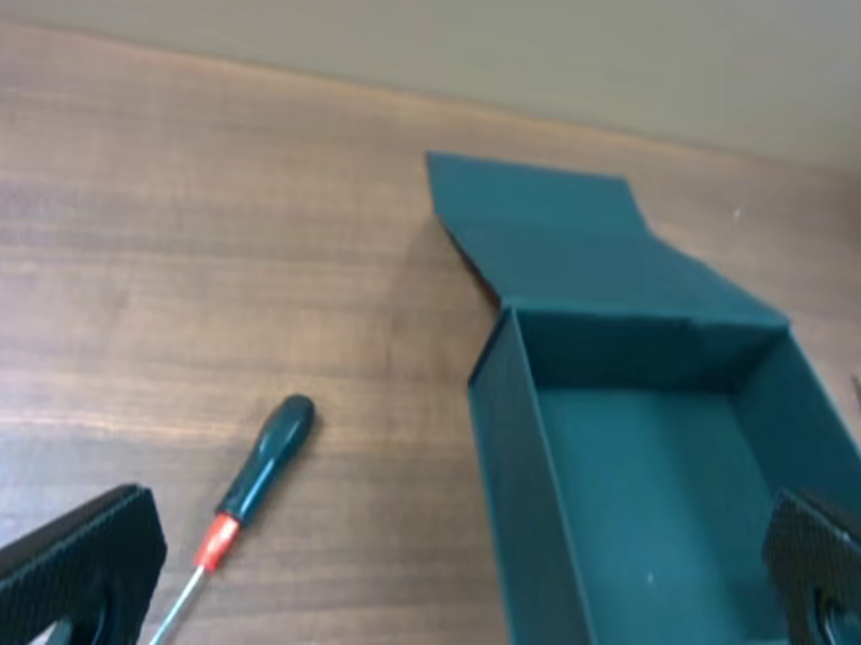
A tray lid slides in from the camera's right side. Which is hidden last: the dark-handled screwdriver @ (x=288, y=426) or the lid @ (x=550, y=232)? the dark-handled screwdriver
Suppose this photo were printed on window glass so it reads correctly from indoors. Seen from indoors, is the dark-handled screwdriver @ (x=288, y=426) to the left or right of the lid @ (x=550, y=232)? left
